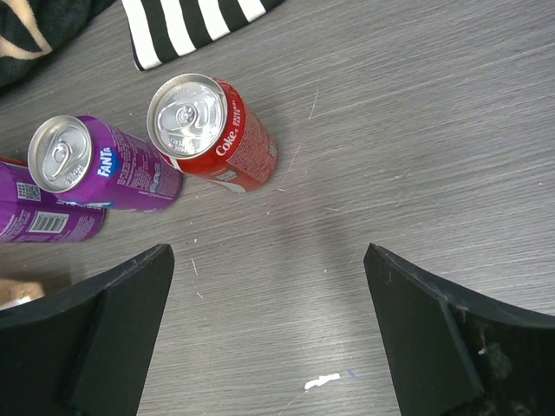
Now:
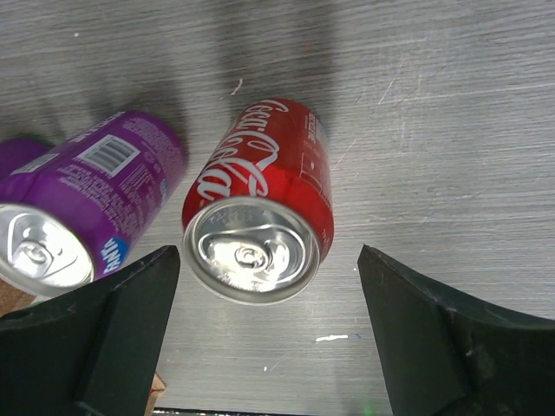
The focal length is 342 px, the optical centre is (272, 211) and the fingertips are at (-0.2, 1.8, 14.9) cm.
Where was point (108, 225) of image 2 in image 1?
[110, 140]
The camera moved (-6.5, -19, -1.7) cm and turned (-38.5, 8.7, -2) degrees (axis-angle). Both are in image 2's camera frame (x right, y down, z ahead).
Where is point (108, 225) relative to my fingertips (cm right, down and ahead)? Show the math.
In image 1: (110, 140)
Lens distortion: small
With the camera's turn undone = (110, 140) rotated by (38.5, -8.7, 2) degrees = (-75, -253)
Parallax in y = -253 − 225 = -478 px
Pixels from centre = -253 − 211 = -464 px
Depth = (focal length × move down − pixels from centre × move ahead) ÷ parallax = (342 × (-19) − (-464) × (-1.7)) ÷ (-478) = (-6498 − 788.8) ÷ (-478) = -7286.8 ÷ (-478) = 15.2 cm
Right of the camera = (x − centre x) × depth ÷ focal length = (108 − 272) × 15.2 ÷ 342 = -7.3 cm
Down from the camera = (y − centre y) × depth ÷ focal length = (225 − 211) × 15.2 ÷ 342 = 0.6 cm
From the fingertips = (right, down, depth) − fingertips = (-7.3, 0.6, 15.2) − (-0.2, 1.8, 14.9) = (-7.1, -1.2, 0.3) cm
Would closing now pinch that exact spot? no
